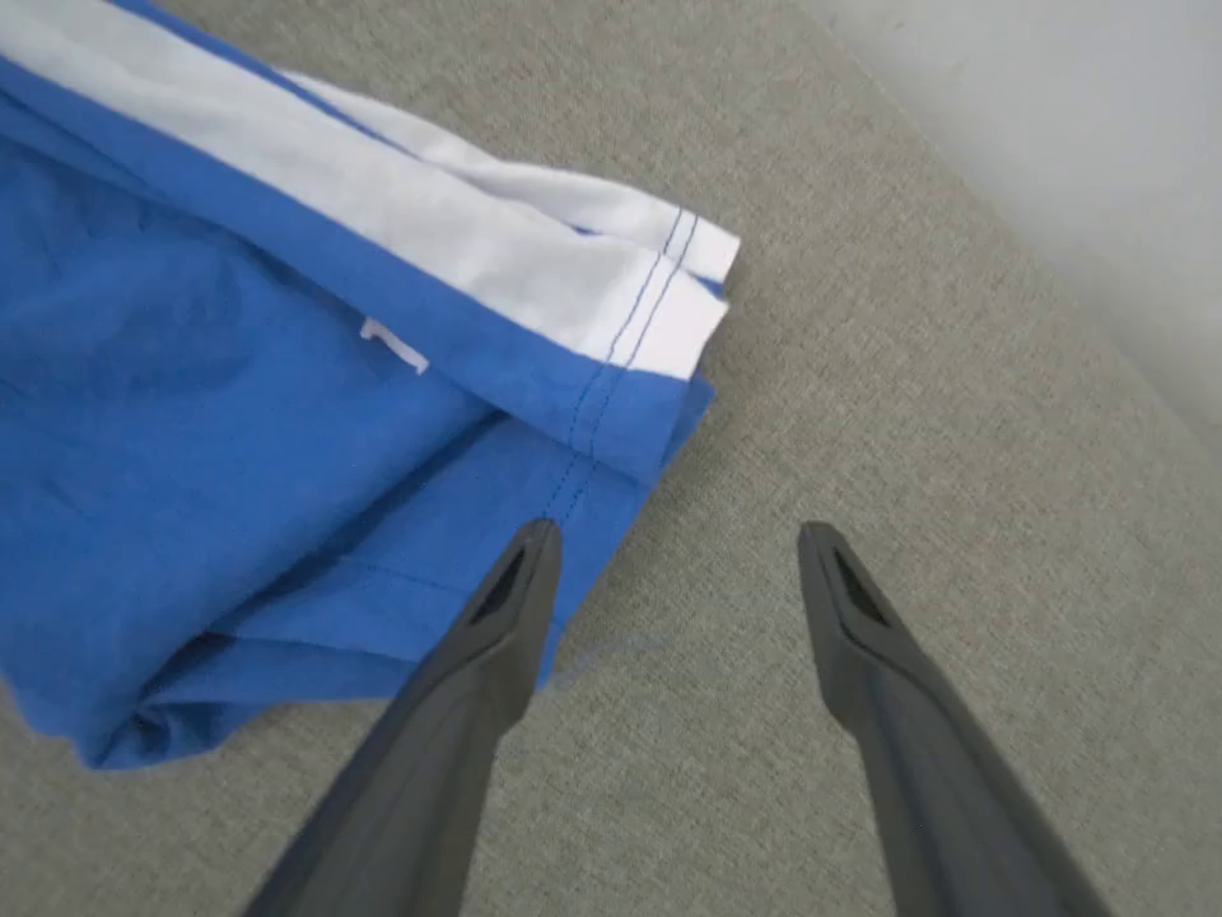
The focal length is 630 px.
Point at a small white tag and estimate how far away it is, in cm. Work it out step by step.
Location: (373, 329)
Endpoints: (362, 325), (428, 366)
Apparent size = √((428 − 362)² + (366 − 325)²) = 78 px
Real size ≈ 1.8 cm
Distance from the camera = focal length × real size / apparent size = 630 × 1.8 / 78 = 14.5 cm
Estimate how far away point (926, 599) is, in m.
0.190
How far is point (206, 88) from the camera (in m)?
0.128
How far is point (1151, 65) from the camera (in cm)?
23.6
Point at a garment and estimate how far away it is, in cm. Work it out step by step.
Location: (283, 345)
Endpoints: (302, 78), (302, 699)
Apparent size = 699 − 78 = 621 px
Real size ≈ 13.8 cm
Distance from the camera = focal length × real size / apparent size = 630 × 13.8 / 621 = 14.0 cm
